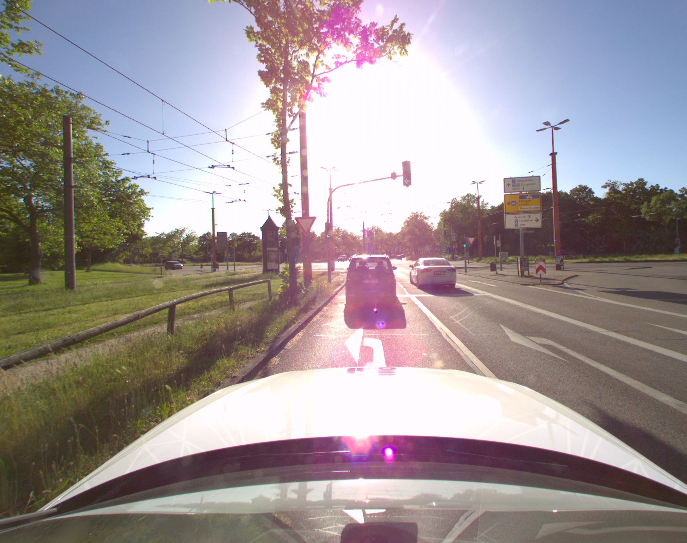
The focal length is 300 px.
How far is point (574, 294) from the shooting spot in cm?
1055

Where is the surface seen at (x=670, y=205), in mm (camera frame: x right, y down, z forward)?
(43494, -8638, 36287)

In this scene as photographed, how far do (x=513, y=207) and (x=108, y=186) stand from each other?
30.4m

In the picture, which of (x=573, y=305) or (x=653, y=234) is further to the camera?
(x=653, y=234)

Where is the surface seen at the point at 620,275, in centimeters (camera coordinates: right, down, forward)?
(1693, 27, 1720)

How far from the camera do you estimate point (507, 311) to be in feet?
25.9

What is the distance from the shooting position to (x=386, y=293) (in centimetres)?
938

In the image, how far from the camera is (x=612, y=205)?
54366 mm

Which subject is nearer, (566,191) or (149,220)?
(149,220)

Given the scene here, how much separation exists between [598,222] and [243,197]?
70.8 meters

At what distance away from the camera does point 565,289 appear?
11.9m

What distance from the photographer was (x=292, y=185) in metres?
9.65

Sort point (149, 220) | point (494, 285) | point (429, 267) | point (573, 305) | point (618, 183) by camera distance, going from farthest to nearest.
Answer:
point (618, 183), point (149, 220), point (494, 285), point (429, 267), point (573, 305)

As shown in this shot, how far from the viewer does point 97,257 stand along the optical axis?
5406 centimetres

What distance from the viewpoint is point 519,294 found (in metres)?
11.0

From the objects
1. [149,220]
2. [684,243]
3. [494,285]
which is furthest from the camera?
[684,243]

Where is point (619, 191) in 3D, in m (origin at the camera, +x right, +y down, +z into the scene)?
(53.28, -15.16, 53.32)

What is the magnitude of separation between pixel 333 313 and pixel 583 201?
229 ft

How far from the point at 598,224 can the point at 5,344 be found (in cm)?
7788

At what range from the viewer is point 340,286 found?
1449cm

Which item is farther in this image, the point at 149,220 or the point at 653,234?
the point at 653,234

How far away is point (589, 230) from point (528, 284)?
55806 millimetres

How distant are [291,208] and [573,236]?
67.7 m
